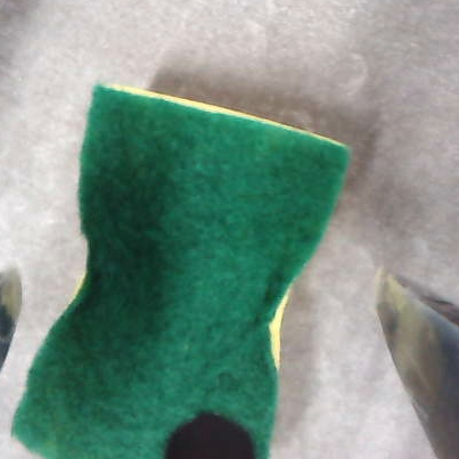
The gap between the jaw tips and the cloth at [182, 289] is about 0.7 cm.
